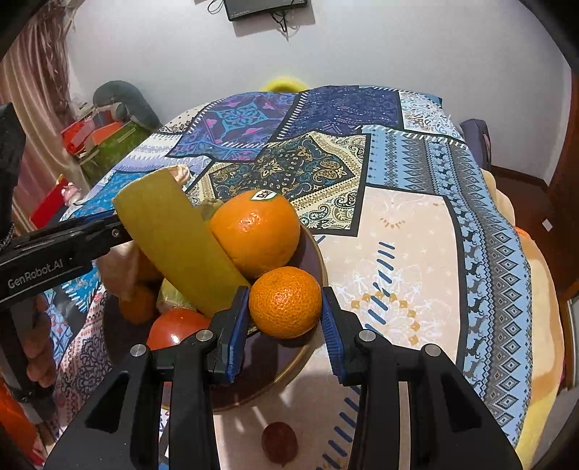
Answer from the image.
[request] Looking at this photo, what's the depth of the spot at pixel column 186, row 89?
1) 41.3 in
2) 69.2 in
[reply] 1)
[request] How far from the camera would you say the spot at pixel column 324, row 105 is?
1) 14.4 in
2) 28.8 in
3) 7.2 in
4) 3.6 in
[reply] 1)
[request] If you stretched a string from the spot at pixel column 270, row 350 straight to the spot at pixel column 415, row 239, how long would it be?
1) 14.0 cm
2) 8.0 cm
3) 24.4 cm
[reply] 1)
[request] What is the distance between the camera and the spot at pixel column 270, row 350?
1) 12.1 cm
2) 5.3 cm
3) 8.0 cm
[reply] 1)
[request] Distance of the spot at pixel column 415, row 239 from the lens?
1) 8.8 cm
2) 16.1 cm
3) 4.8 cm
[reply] 2)
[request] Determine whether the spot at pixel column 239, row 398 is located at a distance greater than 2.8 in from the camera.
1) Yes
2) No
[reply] 1)
